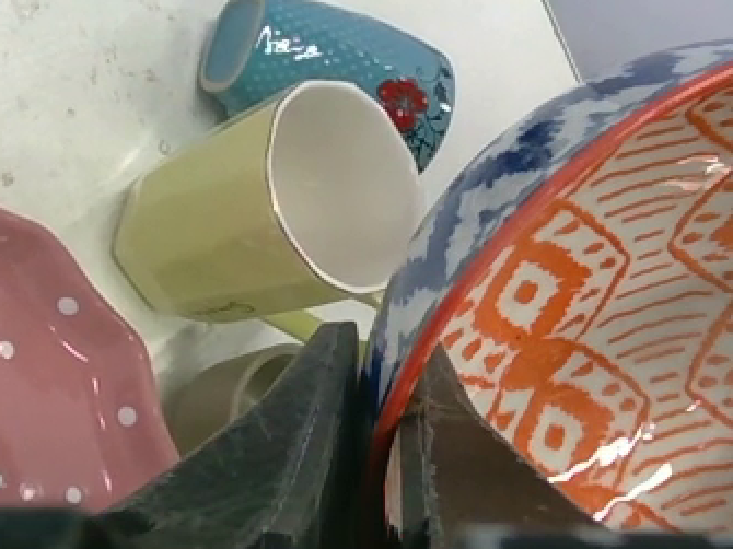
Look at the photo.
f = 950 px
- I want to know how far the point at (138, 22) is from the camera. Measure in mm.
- 437 mm
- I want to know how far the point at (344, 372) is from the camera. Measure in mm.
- 120 mm
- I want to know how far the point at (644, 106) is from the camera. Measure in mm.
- 104 mm
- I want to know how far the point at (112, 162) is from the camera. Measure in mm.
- 413 mm
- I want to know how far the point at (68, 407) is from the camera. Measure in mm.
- 329 mm
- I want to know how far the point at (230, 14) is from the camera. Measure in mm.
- 442 mm
